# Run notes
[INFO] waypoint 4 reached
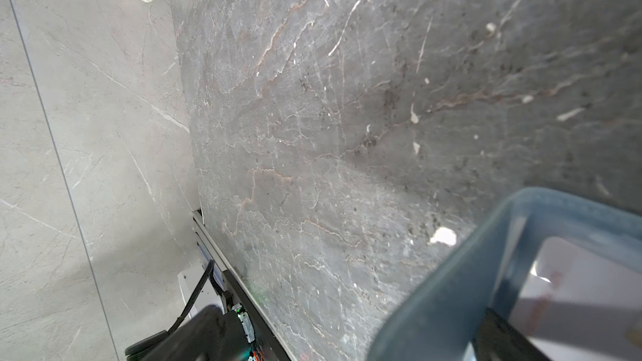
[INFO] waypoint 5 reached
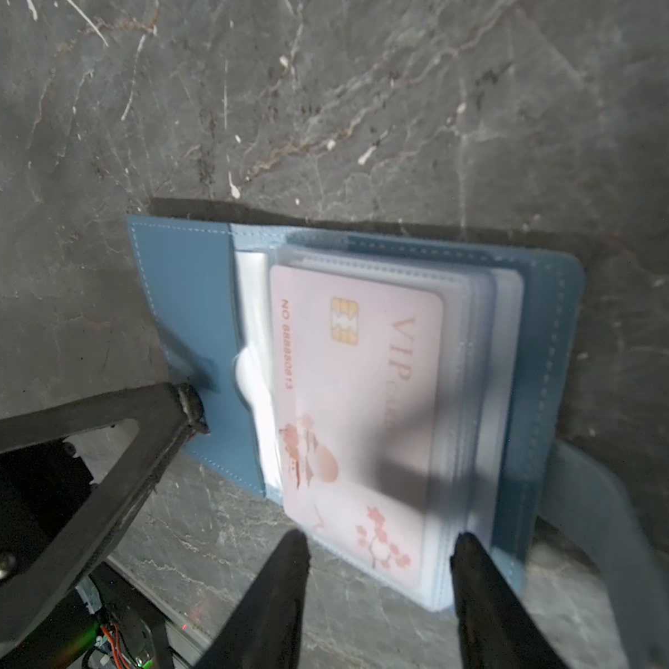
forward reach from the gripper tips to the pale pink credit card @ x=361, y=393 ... 23 mm
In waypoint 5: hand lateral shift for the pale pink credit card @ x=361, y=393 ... 4 mm left
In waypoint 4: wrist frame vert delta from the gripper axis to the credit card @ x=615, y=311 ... 21 mm up
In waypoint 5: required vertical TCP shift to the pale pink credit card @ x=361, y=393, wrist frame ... 29 mm up
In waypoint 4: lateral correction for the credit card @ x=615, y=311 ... right
